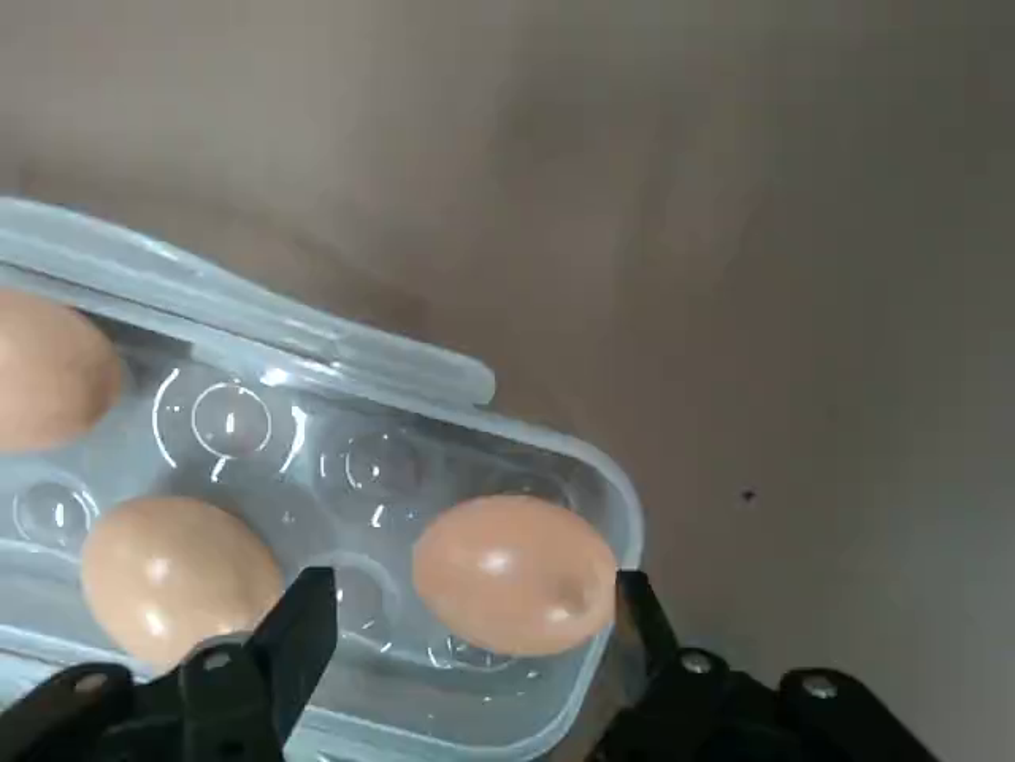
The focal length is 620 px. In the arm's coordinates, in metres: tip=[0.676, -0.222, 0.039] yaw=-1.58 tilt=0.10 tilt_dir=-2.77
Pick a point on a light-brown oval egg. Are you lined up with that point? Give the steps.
Light-brown oval egg: at (57, 361)
Going straight down, the gripper lands at: (477, 585)
Gap right in the image ~ -0.105 m
Gap up in the image ~ 0.058 m
Image right, in the arm's axes = (cos(yaw), sin(yaw)) = (cos(-1.58), sin(-1.58)) = (-0.009, -1.000)
Image up, in the arm's axes = (-sin(yaw), cos(yaw)) = (1.000, -0.009)
Move = gap right * image right + gap up * image up = -0.105 * (-0.009, -1.000) + 0.058 * (1.000, -0.009) = (0.059, 0.104) m
Target = tip + move = (0.676, -0.222) + (0.059, 0.104) = (0.735, -0.118) m
Distance to move = sqrt(0.059**2 + 0.104**2) = 0.120 m
Lined up (within 0.02 m)? 0.120 >= 0.02, so no
